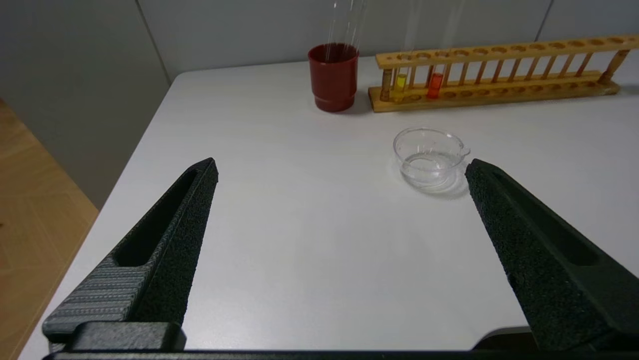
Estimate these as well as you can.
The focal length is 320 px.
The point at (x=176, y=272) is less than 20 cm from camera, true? Yes.
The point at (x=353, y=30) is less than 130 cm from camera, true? Yes.
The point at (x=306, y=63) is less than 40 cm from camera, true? No.
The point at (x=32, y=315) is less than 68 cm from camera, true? No.
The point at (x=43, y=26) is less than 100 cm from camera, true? Yes.
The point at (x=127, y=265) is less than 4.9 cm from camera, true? No.
